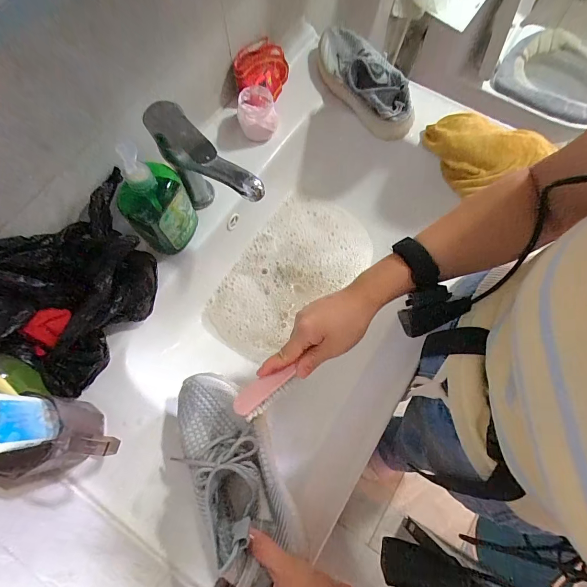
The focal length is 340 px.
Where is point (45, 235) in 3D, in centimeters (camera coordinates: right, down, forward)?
(-29.4, -6.9, 40.1)

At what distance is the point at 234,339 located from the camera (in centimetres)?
58.4

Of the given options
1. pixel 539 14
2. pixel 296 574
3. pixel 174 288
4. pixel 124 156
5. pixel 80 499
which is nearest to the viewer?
pixel 296 574

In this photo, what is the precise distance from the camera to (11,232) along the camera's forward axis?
1.272 feet

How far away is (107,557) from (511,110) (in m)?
1.40

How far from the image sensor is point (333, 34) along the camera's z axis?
2.001 feet

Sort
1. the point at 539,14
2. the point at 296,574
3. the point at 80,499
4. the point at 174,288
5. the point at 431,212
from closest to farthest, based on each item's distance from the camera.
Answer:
the point at 296,574
the point at 80,499
the point at 174,288
the point at 431,212
the point at 539,14

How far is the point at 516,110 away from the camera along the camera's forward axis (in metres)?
1.05

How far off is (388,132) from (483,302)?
0.35m

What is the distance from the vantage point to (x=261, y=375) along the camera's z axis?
39.4 cm

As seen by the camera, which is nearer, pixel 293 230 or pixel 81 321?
pixel 81 321

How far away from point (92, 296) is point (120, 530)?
273mm

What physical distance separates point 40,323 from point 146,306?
0.388 feet

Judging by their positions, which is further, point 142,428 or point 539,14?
point 539,14

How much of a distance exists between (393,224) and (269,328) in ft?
1.00

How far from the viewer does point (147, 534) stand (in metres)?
0.39

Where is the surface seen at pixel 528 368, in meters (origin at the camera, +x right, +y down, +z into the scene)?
(0.179, 0.057, 0.257)

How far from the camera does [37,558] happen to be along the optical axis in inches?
11.29

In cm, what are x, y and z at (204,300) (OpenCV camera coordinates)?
(-15.6, 1.3, 59.5)

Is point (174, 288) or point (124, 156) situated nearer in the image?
point (124, 156)

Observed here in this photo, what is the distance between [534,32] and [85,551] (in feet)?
5.42

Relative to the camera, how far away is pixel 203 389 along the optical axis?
16.25 inches

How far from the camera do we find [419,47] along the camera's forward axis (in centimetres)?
122.0
